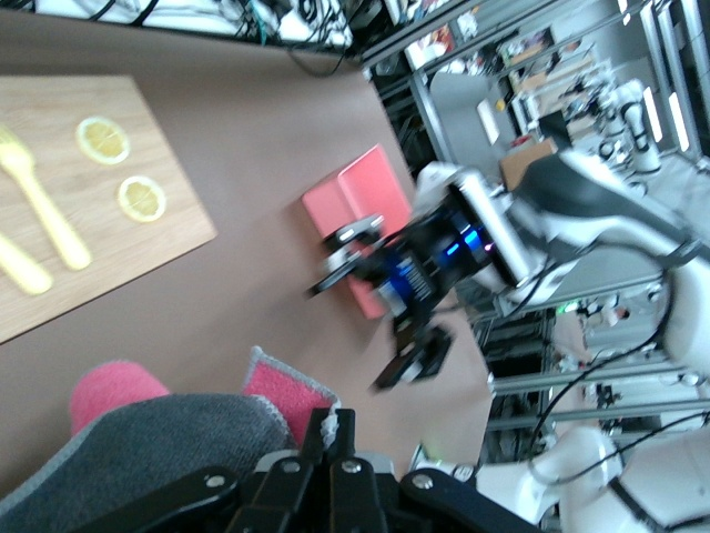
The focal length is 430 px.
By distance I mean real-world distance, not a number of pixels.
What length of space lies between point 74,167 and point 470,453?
115.3 centimetres

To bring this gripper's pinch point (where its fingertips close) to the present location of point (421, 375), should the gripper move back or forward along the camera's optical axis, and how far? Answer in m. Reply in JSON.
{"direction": "forward", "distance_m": 0.265}

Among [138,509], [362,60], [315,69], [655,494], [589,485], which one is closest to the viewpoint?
[138,509]

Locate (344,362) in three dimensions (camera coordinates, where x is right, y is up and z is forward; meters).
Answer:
(-0.027, -0.174, 0.822)

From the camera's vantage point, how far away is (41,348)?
0.412 m

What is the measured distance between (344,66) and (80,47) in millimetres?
786

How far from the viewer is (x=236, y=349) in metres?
0.614

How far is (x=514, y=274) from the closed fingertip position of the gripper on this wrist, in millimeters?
274

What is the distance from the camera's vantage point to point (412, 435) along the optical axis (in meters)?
0.959

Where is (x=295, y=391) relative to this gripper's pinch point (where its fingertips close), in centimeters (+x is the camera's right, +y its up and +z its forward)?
(-1.5, 1.4, 0.9)

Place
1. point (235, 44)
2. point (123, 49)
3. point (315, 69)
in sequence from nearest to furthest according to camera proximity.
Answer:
point (123, 49) < point (235, 44) < point (315, 69)

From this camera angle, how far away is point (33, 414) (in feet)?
1.299

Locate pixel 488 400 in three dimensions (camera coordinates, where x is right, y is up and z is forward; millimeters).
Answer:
(439, -435, 1446)

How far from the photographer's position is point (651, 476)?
2.089 ft

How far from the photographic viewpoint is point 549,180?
0.397m

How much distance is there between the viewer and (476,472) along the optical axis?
881mm

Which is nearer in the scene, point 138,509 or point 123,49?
point 138,509

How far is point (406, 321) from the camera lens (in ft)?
1.369

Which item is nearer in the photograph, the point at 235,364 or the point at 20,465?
the point at 20,465

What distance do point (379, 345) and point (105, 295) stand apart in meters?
0.591

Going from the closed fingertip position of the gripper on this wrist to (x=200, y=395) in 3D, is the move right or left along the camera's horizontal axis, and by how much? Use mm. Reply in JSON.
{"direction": "left", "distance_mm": 53}

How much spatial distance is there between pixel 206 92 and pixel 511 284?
58.2cm

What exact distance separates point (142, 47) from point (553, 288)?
0.637 meters

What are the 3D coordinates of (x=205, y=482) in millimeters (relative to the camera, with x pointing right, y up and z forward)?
(-39, -53, 108)

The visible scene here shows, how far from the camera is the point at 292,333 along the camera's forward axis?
0.720 m

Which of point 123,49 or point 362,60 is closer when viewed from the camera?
point 123,49

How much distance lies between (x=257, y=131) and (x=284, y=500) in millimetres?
770
